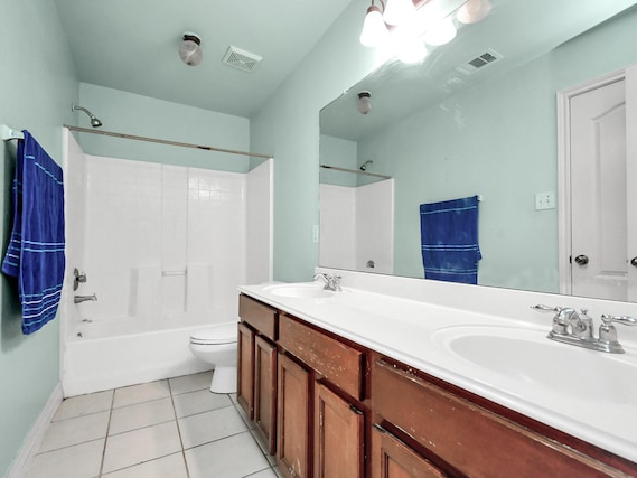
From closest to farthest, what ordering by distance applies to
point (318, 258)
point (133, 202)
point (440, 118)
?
point (440, 118) < point (318, 258) < point (133, 202)

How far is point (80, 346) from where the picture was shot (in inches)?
83.3

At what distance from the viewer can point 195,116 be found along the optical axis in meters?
3.15

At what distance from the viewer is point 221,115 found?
326cm

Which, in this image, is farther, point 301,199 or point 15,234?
point 301,199

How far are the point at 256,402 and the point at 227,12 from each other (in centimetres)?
226

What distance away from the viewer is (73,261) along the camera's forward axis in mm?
2325

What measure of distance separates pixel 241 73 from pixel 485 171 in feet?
7.18

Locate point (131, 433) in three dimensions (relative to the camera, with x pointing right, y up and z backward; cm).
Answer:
(-101, -105, -167)

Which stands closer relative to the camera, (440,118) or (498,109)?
(498,109)

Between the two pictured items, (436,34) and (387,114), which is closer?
(436,34)

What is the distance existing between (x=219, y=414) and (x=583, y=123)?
7.17ft

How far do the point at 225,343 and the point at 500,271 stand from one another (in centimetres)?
170

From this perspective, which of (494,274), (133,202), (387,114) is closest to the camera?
(494,274)

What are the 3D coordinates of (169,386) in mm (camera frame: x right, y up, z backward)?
(-1074, -1069, -2226)

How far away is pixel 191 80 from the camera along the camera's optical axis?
263cm

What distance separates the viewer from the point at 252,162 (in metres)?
3.29

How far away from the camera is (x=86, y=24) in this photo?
2005 mm

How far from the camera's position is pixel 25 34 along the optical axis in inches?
55.2

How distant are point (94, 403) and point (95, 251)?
1.30m

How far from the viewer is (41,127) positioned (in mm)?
1661

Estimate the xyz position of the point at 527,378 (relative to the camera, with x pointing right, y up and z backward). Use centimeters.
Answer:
(53, -35, -74)

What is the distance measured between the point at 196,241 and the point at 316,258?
5.28ft
